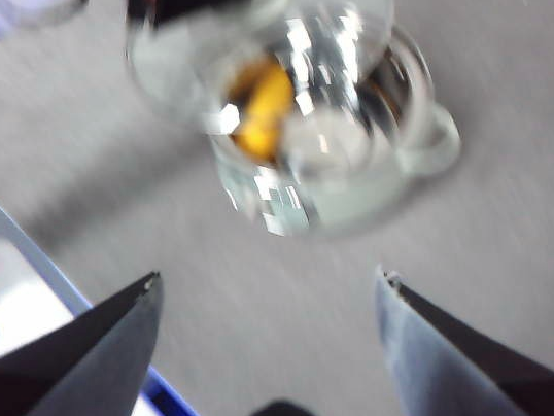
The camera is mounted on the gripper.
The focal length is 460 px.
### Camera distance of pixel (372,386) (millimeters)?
475 millimeters

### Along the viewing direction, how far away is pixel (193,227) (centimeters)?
57 centimeters

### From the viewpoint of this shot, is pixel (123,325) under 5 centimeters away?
no

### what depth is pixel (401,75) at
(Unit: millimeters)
485 millimeters

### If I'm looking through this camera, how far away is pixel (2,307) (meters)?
0.55 meters

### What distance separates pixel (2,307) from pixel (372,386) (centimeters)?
43 centimeters

